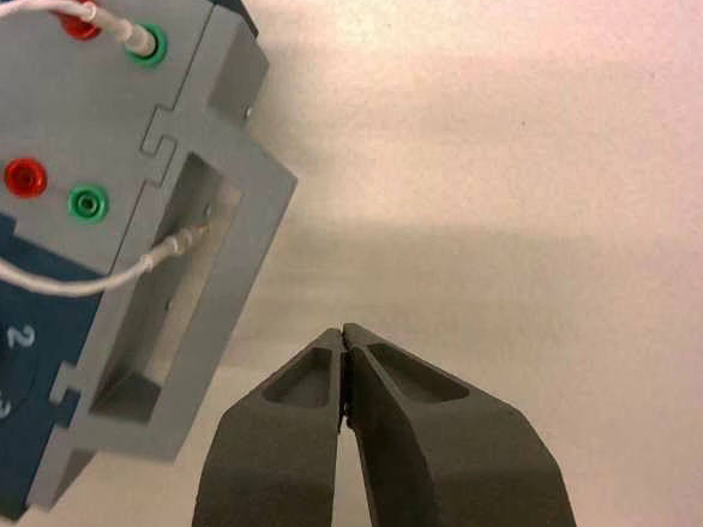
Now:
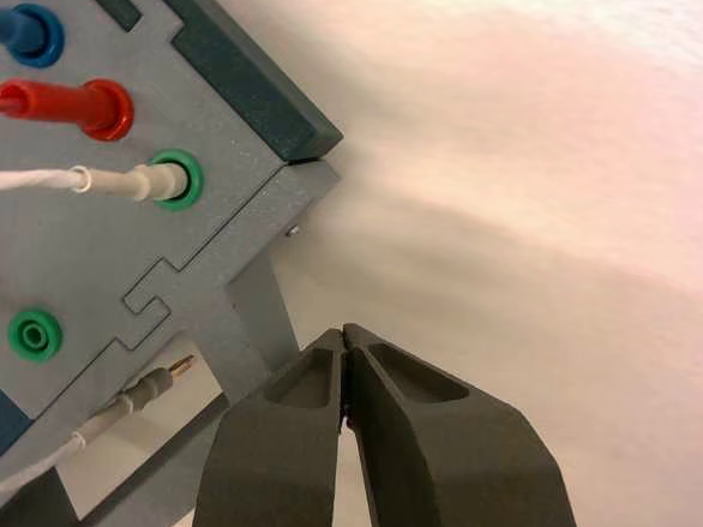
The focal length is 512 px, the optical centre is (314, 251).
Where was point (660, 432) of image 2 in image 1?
[319, 196]
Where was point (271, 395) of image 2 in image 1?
on the gripper
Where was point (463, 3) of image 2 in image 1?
out of view
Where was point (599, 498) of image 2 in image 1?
[300, 267]
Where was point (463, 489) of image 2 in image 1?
on the gripper
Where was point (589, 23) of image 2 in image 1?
out of view
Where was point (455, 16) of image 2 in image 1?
out of view
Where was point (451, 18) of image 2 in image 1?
out of view
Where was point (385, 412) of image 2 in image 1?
on the gripper
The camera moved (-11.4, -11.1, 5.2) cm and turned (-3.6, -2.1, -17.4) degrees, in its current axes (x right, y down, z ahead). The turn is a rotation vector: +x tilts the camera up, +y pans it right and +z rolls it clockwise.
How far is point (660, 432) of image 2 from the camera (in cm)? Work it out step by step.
In image 1: (319, 196)
Lens distortion: small
Corrected for the turn = (319, 196) rotated by (3.6, 2.1, 17.4) degrees = (359, 170)
Parallax in x = 359 − 660 = -301 px
Pixels from centre = 359 − 314 = 45 px
Depth = (focal length × move right − pixels from centre × move ahead) / parallax = (512 × (-11.4) − 45 × 5.2) / (-301) = (-5836.8 − 234) / (-301) = -6070.8 / (-301) = 20.2 cm
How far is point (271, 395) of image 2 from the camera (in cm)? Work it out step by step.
In image 1: it moves with the camera, so can't triangulate
Estimated depth ≈ 9.2 cm
